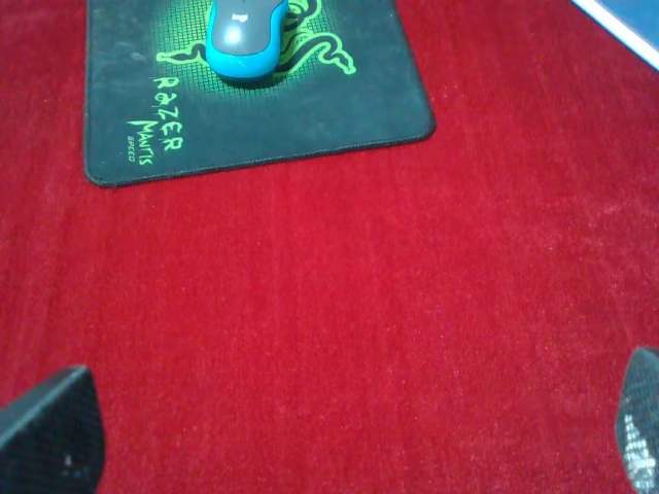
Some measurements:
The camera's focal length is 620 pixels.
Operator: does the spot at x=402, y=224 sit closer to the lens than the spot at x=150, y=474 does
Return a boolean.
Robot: False
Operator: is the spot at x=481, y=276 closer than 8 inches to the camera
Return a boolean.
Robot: False
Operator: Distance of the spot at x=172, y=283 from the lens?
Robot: 15.3 inches
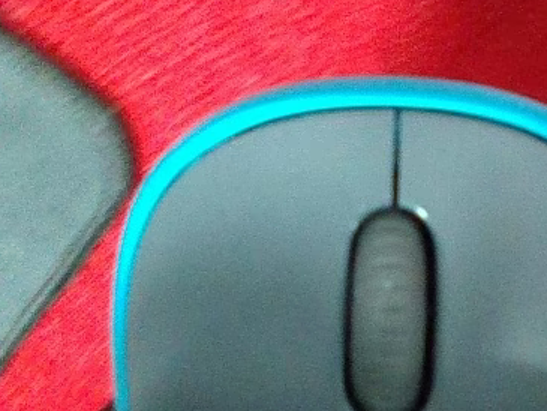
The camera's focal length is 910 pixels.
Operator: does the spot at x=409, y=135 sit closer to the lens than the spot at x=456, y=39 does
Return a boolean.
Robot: True
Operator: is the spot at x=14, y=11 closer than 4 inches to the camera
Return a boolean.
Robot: False
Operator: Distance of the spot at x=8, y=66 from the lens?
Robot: 7.0 inches
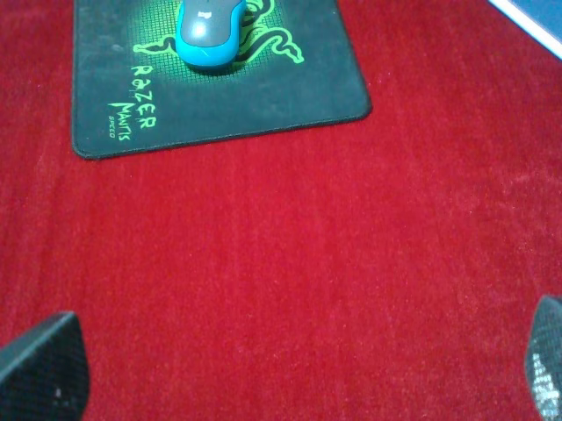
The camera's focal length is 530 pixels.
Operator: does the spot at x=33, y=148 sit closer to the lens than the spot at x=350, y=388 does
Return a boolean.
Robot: False
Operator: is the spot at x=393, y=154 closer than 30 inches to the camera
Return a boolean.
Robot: True
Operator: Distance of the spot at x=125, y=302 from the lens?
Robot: 14.3 inches
